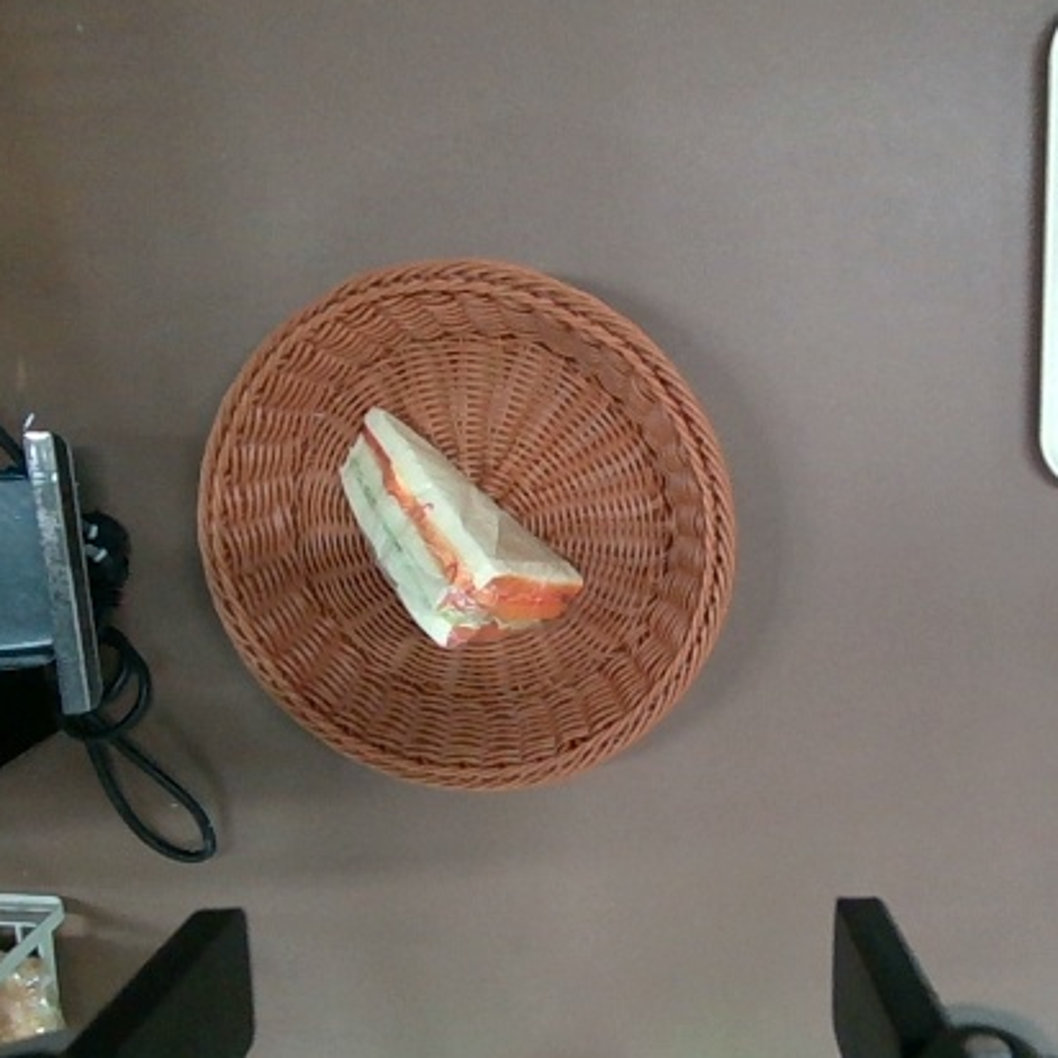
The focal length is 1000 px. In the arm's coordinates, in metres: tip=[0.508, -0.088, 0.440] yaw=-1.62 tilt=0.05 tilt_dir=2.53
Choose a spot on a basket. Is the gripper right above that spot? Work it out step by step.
Basket: at (522, 376)
Where the gripper would land: (674, 520)
Error right in the image ~ -0.083 m
Error up in the image ~ 0.082 m
Image right, in the arm's axes = (cos(yaw), sin(yaw)) = (cos(-1.62), sin(-1.62)) = (-0.049, -0.999)
Image up, in the arm's axes = (-sin(yaw), cos(yaw)) = (0.999, -0.049)
Move = error right * image right + error up * image up = -0.083 * (-0.049, -0.999) + 0.082 * (0.999, -0.049) = (0.086, 0.079) m
New position = tip + move = (0.508, -0.088) + (0.086, 0.079) = (0.594, -0.009) m
Distance to move = sqrt(0.086**2 + 0.079**2) = 0.117 m
Lined up (within 0.02 m)? 0.117 >= 0.02, so no
